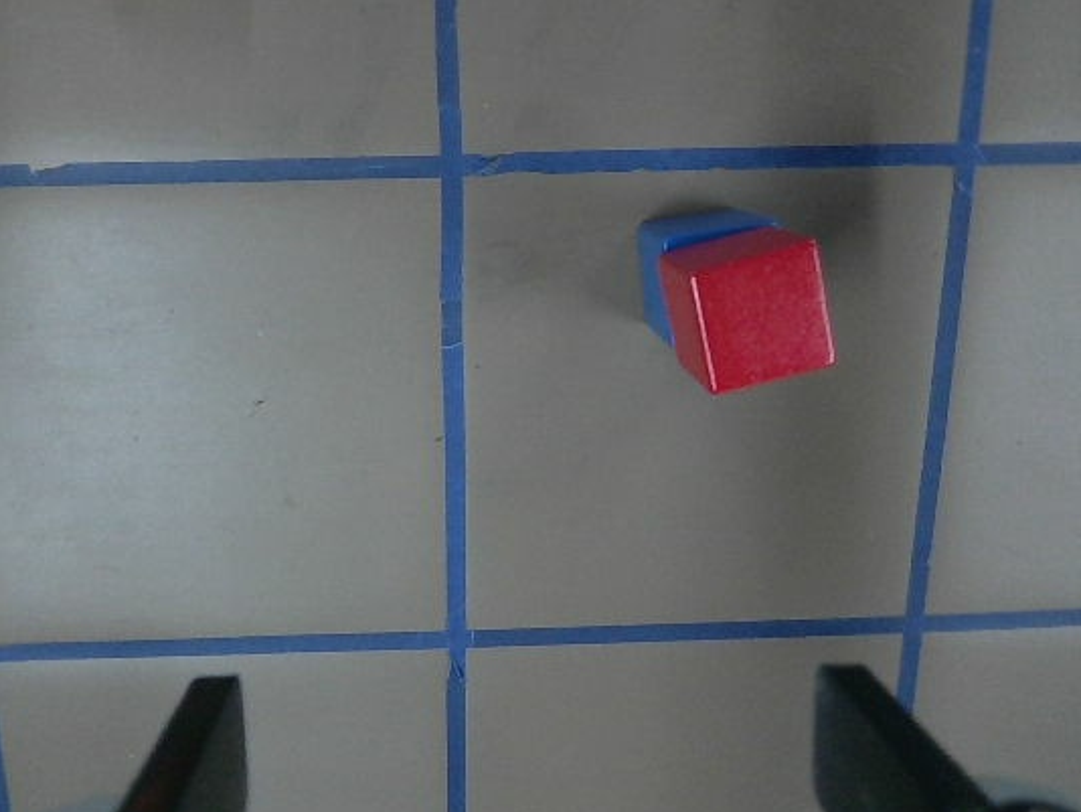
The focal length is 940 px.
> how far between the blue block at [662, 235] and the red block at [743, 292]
6.0 cm.
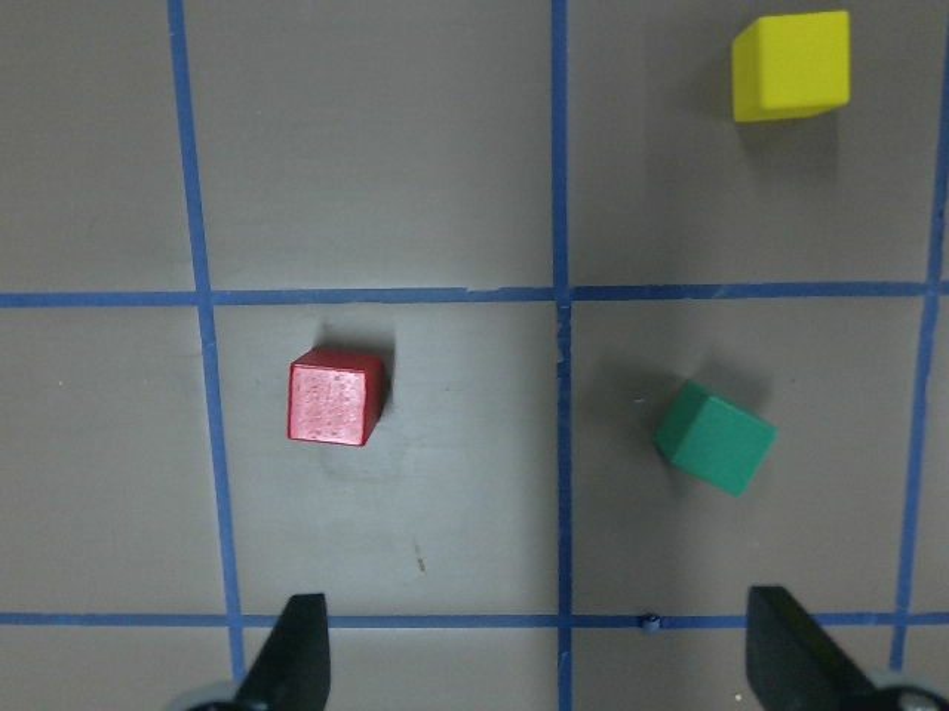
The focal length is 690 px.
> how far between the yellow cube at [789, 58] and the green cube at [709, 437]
22.2 cm.
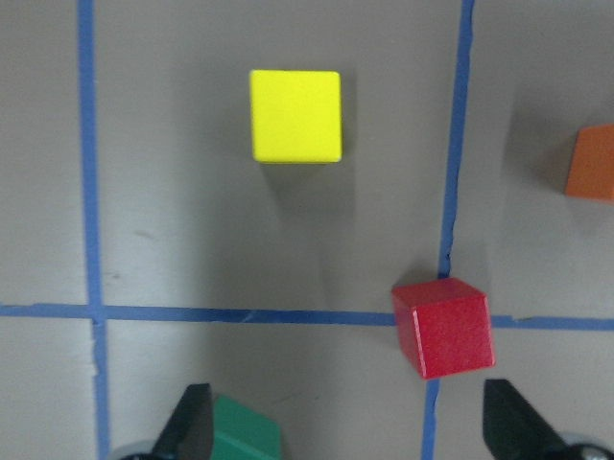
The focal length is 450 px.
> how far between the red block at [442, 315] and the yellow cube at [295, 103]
15.8 cm.
